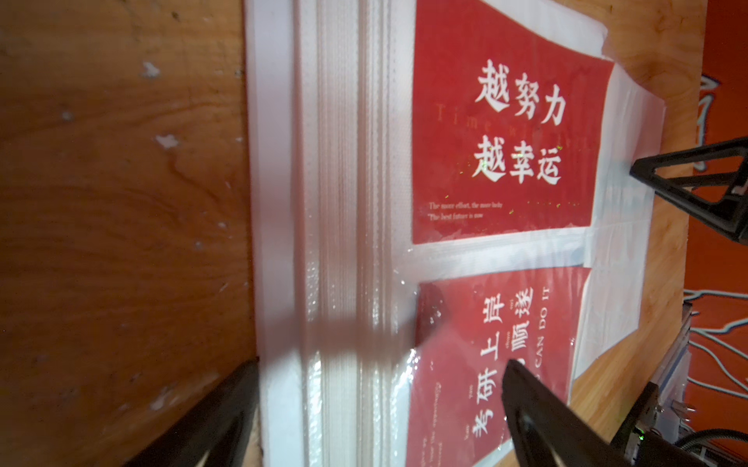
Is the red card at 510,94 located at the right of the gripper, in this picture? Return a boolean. True
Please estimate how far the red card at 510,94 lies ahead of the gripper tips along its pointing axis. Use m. 0.07 m
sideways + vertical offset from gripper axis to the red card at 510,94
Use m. 0.06 m to the right, 0.09 m up
